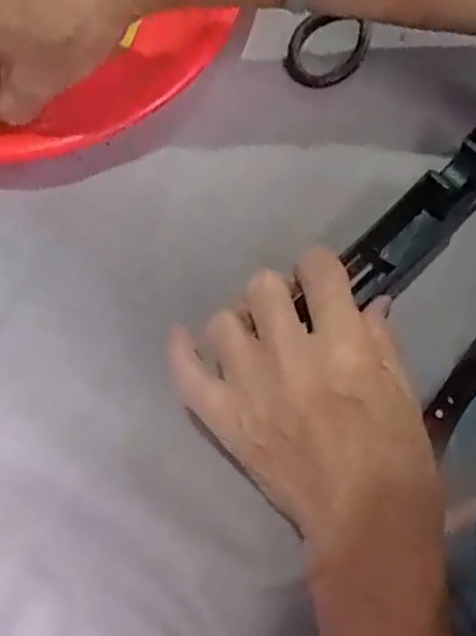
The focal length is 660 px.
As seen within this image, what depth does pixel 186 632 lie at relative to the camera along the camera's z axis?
0.288m

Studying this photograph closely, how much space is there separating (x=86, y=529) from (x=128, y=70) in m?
0.242

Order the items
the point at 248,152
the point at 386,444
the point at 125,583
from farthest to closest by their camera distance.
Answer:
the point at 248,152
the point at 125,583
the point at 386,444

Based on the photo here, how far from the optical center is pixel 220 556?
29.1 cm

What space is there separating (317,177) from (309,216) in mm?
22

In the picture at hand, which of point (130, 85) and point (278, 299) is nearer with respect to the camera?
point (278, 299)

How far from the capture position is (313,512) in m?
0.260

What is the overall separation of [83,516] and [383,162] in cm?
23.2

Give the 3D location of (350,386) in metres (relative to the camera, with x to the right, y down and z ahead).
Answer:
(0.042, 0.026, 0.249)

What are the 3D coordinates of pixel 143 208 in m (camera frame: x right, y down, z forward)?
(-0.049, -0.057, 0.348)

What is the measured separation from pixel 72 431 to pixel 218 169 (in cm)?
15.6

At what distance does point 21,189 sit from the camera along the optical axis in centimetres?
35.4

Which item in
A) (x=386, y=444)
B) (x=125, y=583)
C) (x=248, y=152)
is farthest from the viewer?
(x=248, y=152)

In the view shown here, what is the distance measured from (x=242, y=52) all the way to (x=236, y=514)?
246 mm

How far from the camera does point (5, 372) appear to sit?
32.0 cm

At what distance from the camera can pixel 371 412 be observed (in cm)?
25.0

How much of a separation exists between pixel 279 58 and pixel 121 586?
0.284 meters

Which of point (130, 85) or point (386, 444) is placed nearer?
point (386, 444)

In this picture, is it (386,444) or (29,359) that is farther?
(29,359)

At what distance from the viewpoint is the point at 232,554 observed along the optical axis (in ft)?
0.962

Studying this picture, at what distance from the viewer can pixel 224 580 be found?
29.1cm

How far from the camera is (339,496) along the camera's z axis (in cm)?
25.4

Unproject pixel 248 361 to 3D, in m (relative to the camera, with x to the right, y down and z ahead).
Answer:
(0.004, 0.018, 0.273)
